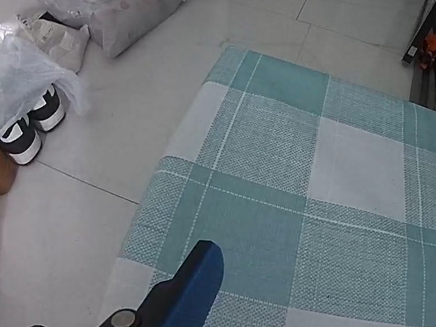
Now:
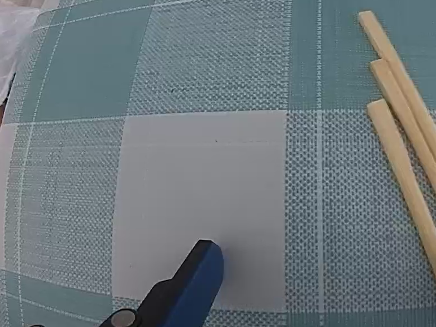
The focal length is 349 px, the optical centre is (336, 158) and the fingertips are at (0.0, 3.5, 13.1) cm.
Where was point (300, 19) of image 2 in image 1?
[413, 262]
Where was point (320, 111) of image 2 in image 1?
out of view
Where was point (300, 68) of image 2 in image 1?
[412, 298]
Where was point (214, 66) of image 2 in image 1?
[358, 285]
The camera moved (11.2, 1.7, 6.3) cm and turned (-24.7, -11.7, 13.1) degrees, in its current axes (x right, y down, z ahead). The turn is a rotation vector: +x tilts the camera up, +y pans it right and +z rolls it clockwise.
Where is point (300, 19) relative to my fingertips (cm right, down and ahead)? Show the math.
In image 1: (413, 262)
Lens distortion: small
Corrected for the turn = (413, 262) rotated by (24.7, 11.7, -13.1) degrees = (496, 81)
Parallax in x = 496 - 300 = 196 px
Pixels from centre = 496 - 336 = 160 px
Depth = (focal length · move right - pixels from centre · move ahead) / parallax = (349 · 11.2 - 160 · 6.3) / 196 = (3908.8 - 1008) / 196 = 2900.8 / 196 = 14.8 cm
Right of the camera ≈ -1.6 cm
Down from the camera ≈ -6.3 cm
Offset = (right, down, depth) - fingertips = (-1.6, -6.3, 14.8) - (0.0, 3.5, 13.1) = (-1.6, -9.8, 1.7) cm
Between the fingers? no
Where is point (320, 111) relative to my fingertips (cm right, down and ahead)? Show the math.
In image 1: out of view, so can't triangulate
Depth ≈ 13.3 cm
Right of the camera = (x - centre x) · depth / focal length = (320 - 336) · 13.3 / 349 = -0.6 cm
Down from the camera = (y - centre y) · depth / focal length = (111 - 158) · 13.3 / 349 = -1.8 cm
Offset = (right, down, depth) - fingertips = (-0.6, -1.8, 13.3) - (0.0, 3.5, 13.1) = (-0.6, -5.3, 0.2) cm
Between the fingers? no
